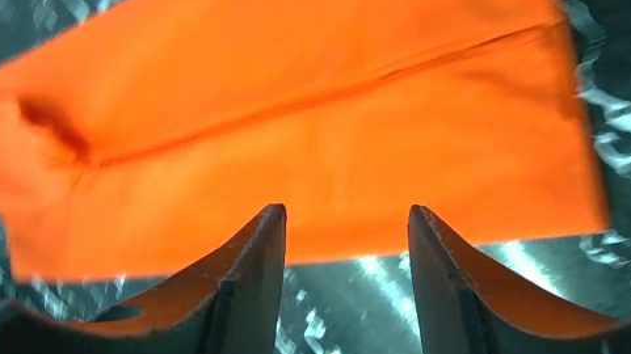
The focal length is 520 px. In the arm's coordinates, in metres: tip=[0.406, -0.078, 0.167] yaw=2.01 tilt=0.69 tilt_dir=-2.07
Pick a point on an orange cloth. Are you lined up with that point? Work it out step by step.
Orange cloth: at (360, 60)
Going straight down, the gripper lands at: (471, 101)
Offset right in the picture ≈ -0.064 m
Offset up in the picture ≈ 0.018 m
Picture right, in the arm's axes = (cos(yaw), sin(yaw)) = (cos(2.01), sin(2.01)) = (-0.425, 0.905)
Picture up, in the arm's axes = (-sin(yaw), cos(yaw)) = (-0.905, -0.425)
Move = offset right × picture right + offset up × picture up = -0.064 × (-0.425, 0.905) + 0.018 × (-0.905, -0.425) = (0.011, -0.066) m
New position = tip + move = (0.406, -0.078) + (0.011, -0.066) = (0.417, -0.144) m
Length of the move = √(0.011² + (-0.066)²) = 0.067 m
Lined up (within 0.02 m)? 0.067 ≥ 0.02, so no
